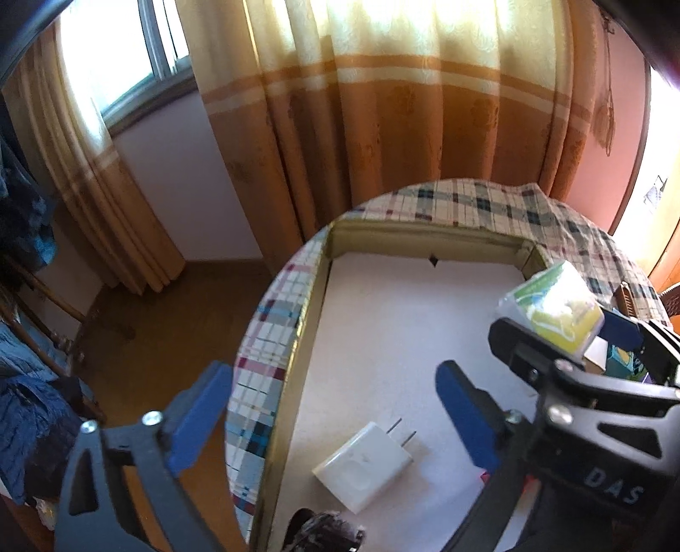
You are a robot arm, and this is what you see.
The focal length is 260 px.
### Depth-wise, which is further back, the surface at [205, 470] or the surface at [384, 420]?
the surface at [205, 470]

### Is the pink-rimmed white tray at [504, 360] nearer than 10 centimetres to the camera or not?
no pink-rimmed white tray in this image

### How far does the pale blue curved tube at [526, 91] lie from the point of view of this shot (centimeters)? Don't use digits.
pale blue curved tube not found

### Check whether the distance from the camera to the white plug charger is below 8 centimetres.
no

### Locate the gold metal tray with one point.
[425, 239]

